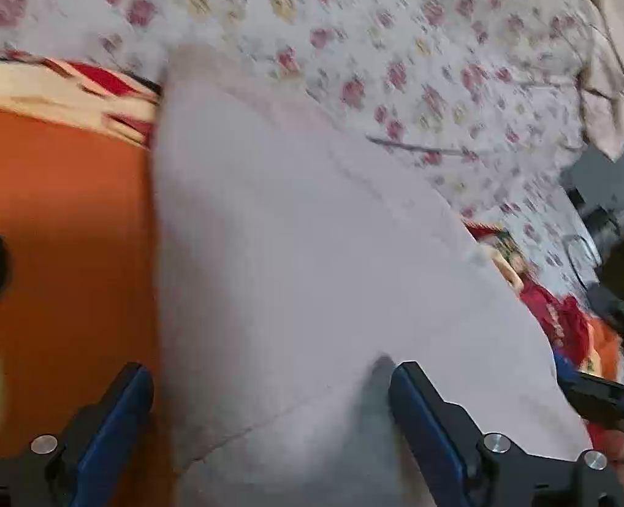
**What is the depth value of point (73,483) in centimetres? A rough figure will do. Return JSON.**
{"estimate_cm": 6}

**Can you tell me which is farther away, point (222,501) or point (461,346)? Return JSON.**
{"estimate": "point (461,346)"}

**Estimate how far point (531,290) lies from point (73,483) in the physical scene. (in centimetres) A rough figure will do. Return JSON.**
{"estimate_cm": 53}

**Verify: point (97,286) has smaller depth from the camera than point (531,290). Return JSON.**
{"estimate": true}

